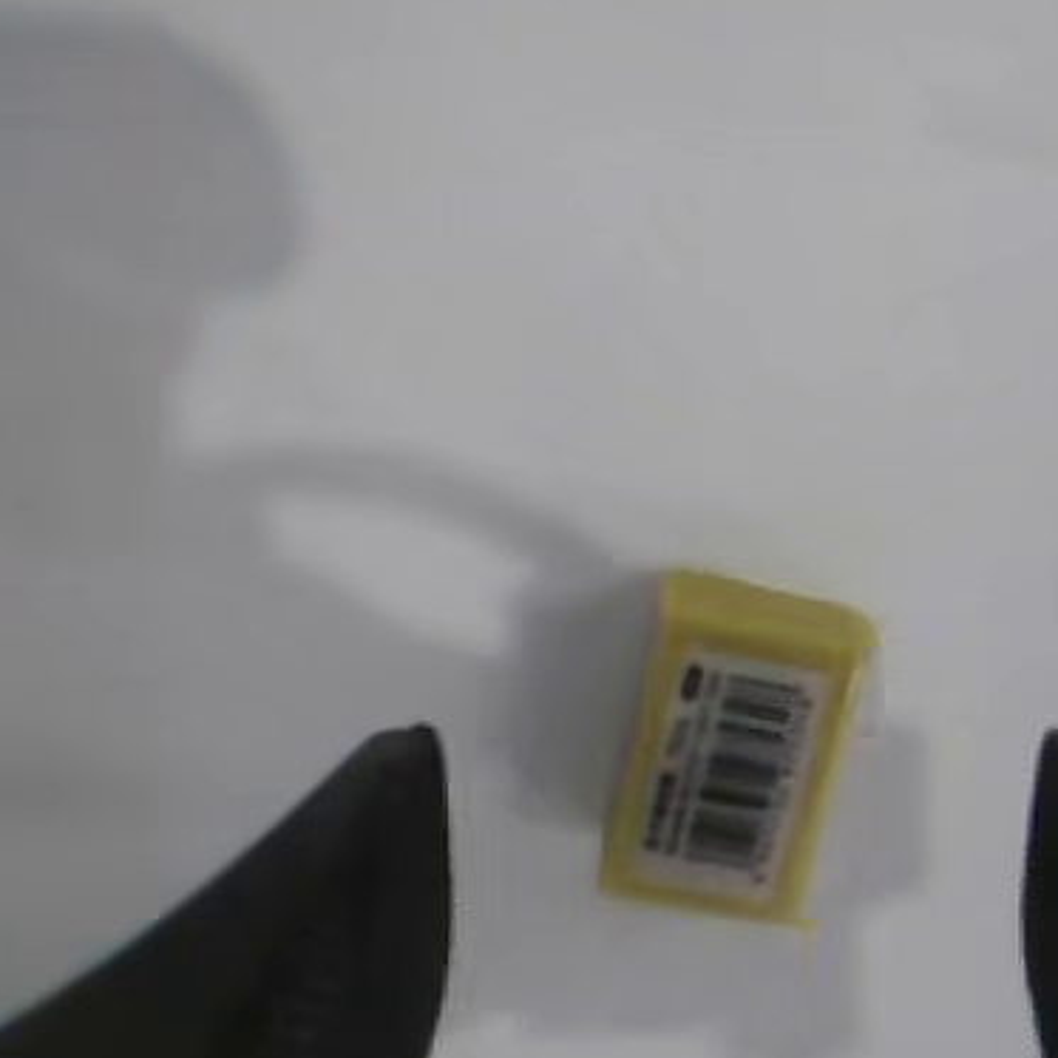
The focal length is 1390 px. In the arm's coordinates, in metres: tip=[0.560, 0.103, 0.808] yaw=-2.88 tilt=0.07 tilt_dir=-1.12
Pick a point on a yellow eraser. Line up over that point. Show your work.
Yellow eraser: pixel (733, 744)
Spot straight below the gripper: (735, 747)
Error right in the picture ~ -0.001 m
Error up in the picture ~ 0.001 m
Picture right, in the arm's axes = (cos(yaw), sin(yaw)) = (cos(-2.88), sin(-2.88)) = (-0.966, -0.259)
Picture up, in the arm's axes = (-sin(yaw), cos(yaw)) = (0.259, -0.966)
Move = error right * picture right + error up * picture up = -0.001 * (-0.966, -0.259) + 0.001 * (0.259, -0.966) = (0.001, -0.001) m
New position = tip + move = (0.560, 0.103) + (0.001, -0.001) = (0.561, 0.102) m
Length of the move = sqrt(0.001**2 + (-0.001)**2) = 0.001 m
Lined up to begin with (within 0.02 m)? 0.001 < 0.02, so yes
